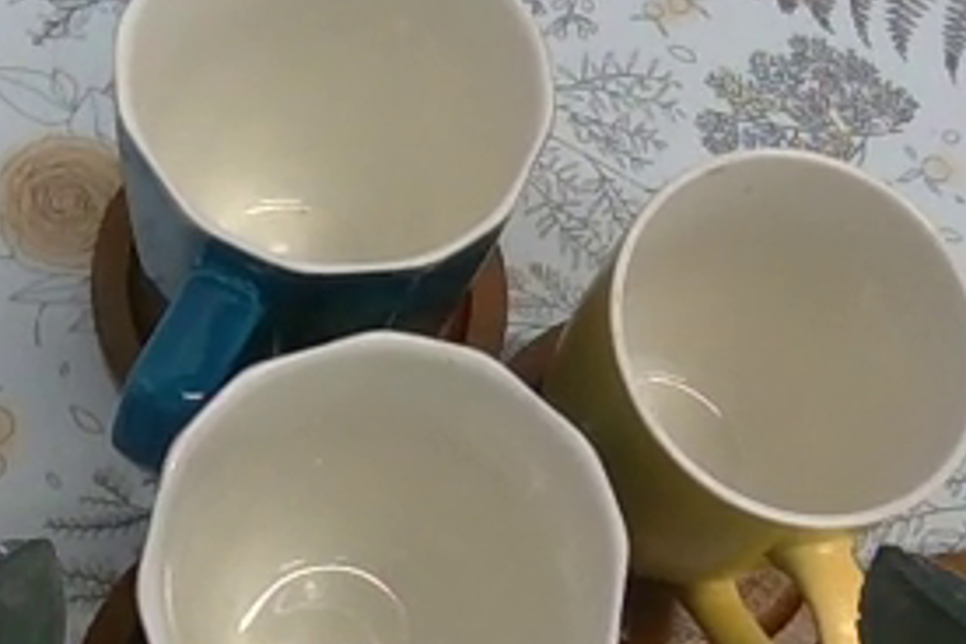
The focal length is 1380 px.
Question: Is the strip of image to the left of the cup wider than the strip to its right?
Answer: yes

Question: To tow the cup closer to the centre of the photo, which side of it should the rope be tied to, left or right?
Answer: left

